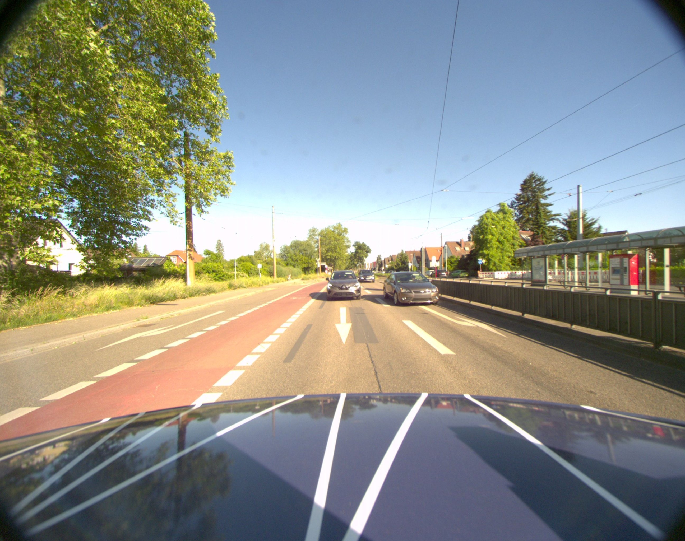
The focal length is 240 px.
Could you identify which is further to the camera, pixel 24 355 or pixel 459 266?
pixel 459 266

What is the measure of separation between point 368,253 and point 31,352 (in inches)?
2448

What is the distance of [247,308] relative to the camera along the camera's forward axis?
1128 centimetres

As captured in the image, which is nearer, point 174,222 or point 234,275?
point 174,222

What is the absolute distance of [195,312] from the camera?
35.1 feet

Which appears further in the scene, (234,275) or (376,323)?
(234,275)

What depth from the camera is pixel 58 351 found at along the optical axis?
5563 millimetres

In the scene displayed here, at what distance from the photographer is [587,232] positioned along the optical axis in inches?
1793

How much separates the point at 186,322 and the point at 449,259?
61184mm

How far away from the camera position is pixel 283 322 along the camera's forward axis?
8.01 m

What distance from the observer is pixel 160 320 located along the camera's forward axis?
8643mm

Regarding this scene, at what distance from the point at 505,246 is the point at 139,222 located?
4636 centimetres

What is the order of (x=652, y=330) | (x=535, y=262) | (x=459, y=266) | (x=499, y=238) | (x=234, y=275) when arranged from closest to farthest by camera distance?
(x=652, y=330) < (x=535, y=262) < (x=234, y=275) < (x=499, y=238) < (x=459, y=266)

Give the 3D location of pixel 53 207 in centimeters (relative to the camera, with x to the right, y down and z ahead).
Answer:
(-881, -200, 730)

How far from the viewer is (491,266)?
40.0 meters

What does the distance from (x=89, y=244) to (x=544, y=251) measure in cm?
2705

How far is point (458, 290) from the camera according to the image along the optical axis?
10.5 meters

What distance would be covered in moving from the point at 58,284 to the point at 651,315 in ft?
59.9

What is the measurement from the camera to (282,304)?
489 inches

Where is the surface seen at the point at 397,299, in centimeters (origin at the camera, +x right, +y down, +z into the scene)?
(234, 115, 1047)

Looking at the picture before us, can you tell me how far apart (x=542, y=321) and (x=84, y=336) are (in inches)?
475

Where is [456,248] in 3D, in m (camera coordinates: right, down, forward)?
(32.88, -7.34, 70.42)

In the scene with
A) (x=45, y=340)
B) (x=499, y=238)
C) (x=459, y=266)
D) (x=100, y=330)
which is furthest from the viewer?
(x=459, y=266)
